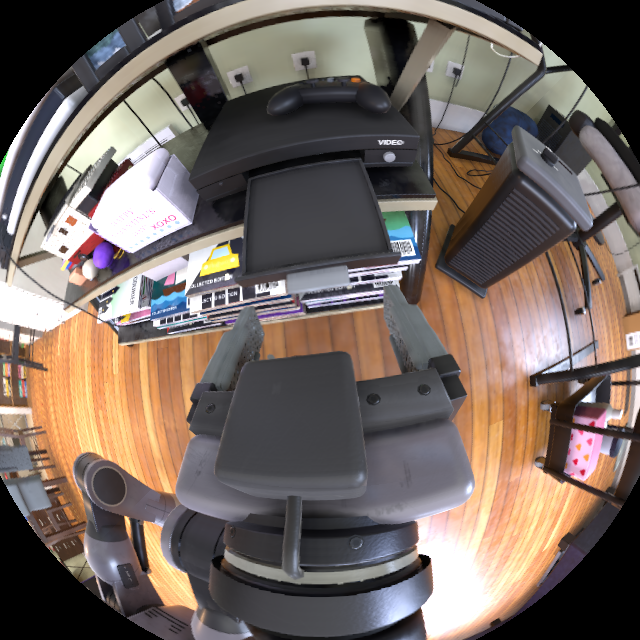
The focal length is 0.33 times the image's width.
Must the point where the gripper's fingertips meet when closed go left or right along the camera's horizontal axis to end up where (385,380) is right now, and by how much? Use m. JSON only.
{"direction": "right", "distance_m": 0.023}

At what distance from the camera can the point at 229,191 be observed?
0.717ft

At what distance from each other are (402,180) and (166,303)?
485mm

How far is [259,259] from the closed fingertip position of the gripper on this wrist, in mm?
76

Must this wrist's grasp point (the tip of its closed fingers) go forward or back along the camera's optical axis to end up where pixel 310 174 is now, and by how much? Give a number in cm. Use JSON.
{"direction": "forward", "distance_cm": 3.8}

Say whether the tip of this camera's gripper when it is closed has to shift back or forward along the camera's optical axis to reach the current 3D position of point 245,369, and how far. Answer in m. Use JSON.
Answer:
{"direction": "back", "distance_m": 0.102}

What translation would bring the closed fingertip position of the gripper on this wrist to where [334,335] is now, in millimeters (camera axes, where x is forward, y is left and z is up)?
(370, -36, -45)

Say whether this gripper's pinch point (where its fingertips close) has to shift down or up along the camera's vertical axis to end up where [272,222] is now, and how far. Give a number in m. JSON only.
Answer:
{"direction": "up", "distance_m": 0.088}

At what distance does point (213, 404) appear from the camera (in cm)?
7.3

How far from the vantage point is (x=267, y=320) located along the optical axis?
17.48 inches

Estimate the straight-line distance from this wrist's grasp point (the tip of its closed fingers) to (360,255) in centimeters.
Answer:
5.7

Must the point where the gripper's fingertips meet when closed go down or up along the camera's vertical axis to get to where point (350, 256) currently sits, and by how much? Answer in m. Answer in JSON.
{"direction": "up", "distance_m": 0.045}

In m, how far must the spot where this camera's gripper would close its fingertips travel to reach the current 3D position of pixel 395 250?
0.147

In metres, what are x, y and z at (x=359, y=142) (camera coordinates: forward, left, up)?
(0.171, -0.042, 0.189)

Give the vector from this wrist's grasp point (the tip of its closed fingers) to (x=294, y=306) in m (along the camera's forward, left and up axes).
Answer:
(0.193, 0.042, 0.016)

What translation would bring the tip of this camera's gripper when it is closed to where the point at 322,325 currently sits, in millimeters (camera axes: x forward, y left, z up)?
(379, -6, -20)

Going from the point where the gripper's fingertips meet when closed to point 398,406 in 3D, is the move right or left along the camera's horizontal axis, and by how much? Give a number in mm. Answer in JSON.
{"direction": "right", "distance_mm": 25}

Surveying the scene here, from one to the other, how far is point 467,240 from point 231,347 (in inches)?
19.25

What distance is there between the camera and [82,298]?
27.2cm

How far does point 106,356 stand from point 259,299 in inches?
38.57
